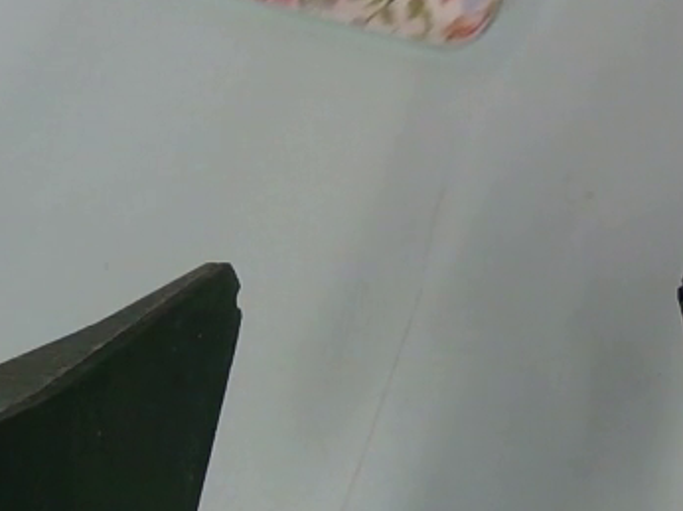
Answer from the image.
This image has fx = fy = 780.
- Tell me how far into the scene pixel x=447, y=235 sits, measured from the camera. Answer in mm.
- Close to 344 millimetres.
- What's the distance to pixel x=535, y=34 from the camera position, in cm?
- 35.7 centimetres or so.
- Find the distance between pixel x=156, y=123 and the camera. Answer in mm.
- It's roughly 412 millimetres from the lens.
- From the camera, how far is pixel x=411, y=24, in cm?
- The camera is 37.8 centimetres from pixel x=411, y=24.
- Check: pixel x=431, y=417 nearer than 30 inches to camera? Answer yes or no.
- yes
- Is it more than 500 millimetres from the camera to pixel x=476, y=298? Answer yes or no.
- no
